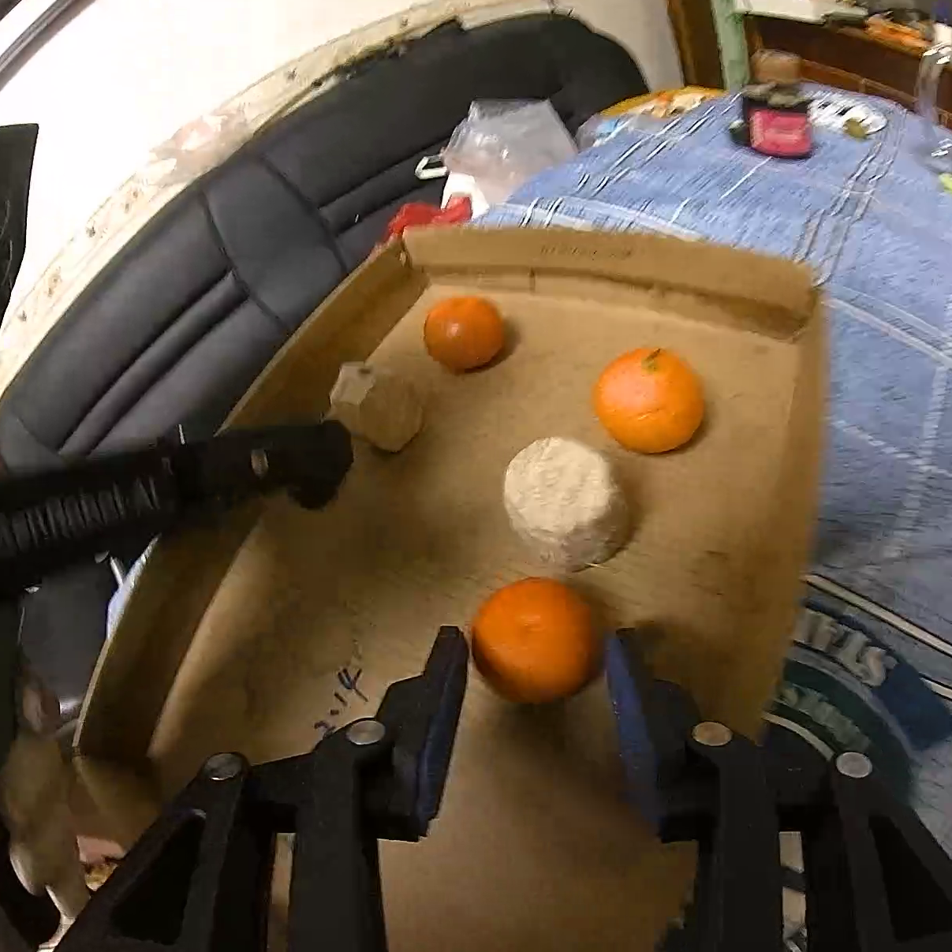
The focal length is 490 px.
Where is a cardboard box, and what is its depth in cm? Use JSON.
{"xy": [538, 882], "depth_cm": 10.6}
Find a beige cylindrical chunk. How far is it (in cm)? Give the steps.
Position in the image: (564, 502)
Opposite edges: (538, 441), (591, 564)
Span in pixels = sqrt((591 - 538)^2 + (564 - 441)^2) = 134 px
True span ≈ 3.8 cm
Depth = focal length * true span / span in pixels = 490 * 3.8 / 134 = 13.9 cm
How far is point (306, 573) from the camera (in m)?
0.17
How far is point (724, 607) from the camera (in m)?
0.14
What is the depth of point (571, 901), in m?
0.10
